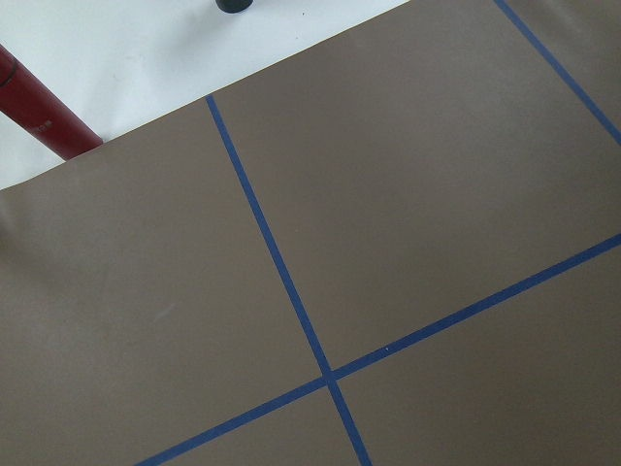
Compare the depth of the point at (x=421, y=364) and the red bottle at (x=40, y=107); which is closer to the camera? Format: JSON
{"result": "point at (x=421, y=364)"}

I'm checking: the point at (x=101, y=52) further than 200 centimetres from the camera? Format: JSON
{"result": false}

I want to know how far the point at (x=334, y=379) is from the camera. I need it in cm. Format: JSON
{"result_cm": 45.5}

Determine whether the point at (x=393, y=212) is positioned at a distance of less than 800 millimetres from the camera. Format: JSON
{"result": true}

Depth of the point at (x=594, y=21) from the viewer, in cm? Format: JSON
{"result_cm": 55.2}

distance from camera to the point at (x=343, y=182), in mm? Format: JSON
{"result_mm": 529}

